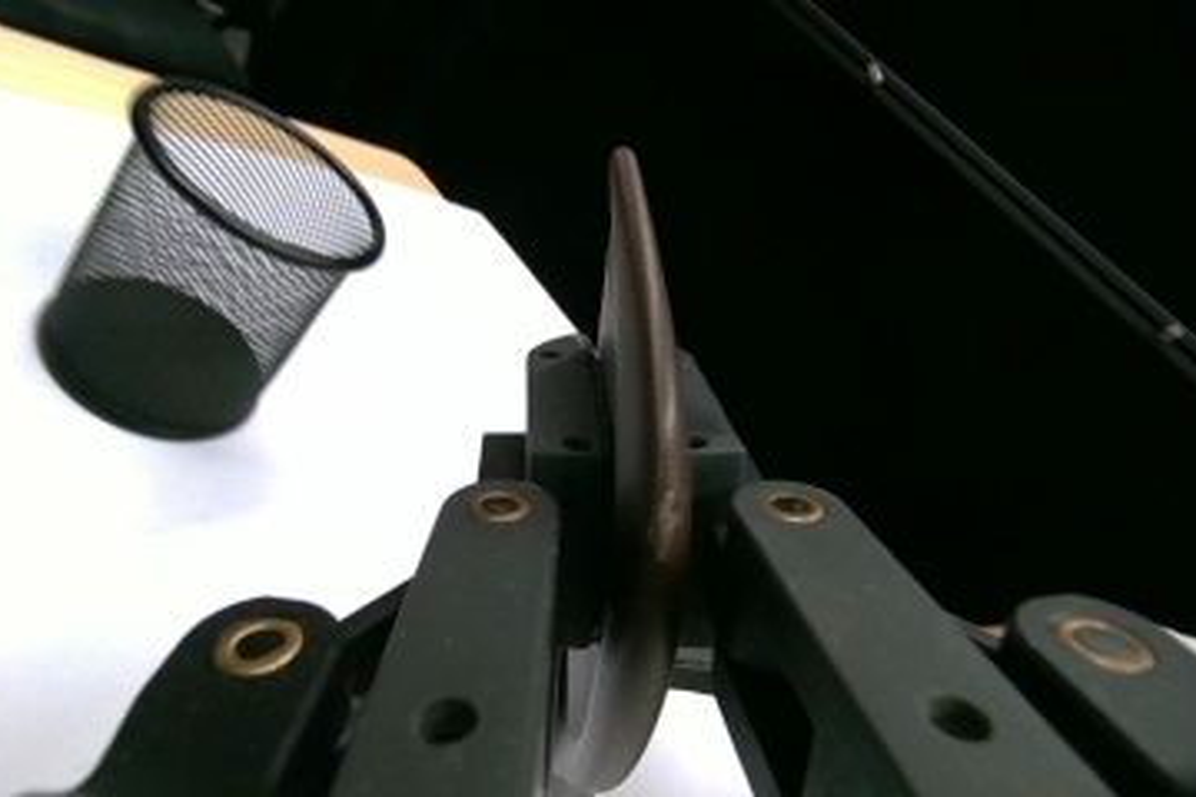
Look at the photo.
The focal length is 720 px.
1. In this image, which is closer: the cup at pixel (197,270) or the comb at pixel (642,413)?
the comb
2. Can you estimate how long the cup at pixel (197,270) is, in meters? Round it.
roughly 0.13 m
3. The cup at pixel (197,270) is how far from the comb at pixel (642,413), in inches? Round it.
roughly 7 in
